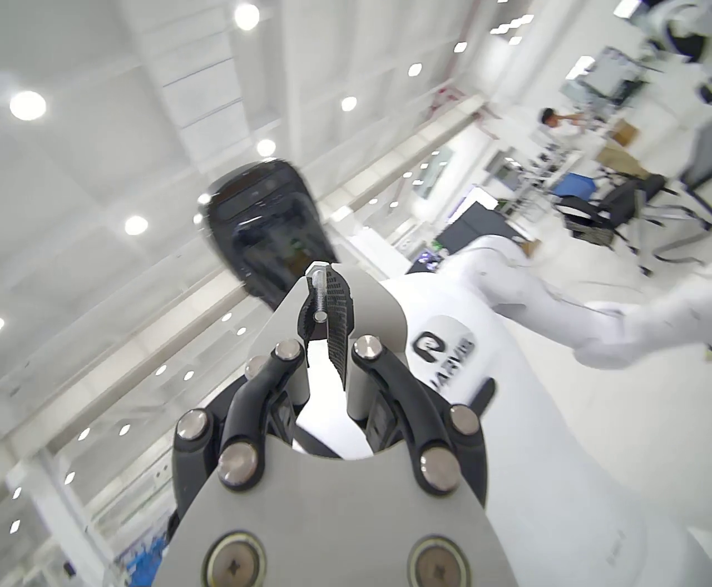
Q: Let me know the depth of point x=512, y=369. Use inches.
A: 11.0
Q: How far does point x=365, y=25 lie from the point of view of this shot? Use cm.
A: 317.5
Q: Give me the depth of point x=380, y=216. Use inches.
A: 248.9
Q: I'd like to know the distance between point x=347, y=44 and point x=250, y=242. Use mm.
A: 4184
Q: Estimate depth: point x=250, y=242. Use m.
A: 0.333
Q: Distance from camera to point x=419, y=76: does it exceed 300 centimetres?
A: Yep.
